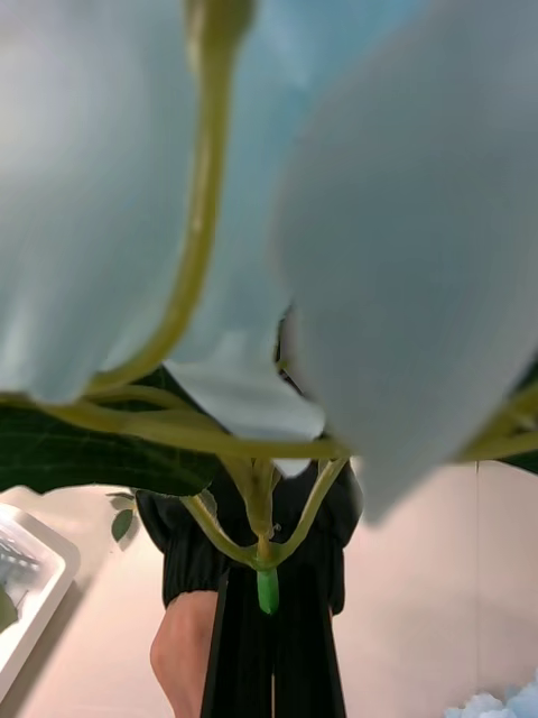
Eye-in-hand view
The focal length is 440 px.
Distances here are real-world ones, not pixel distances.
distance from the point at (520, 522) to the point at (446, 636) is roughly 0.12 meters
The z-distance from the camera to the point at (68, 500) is 0.65 meters.
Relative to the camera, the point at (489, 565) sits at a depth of 0.38 meters.
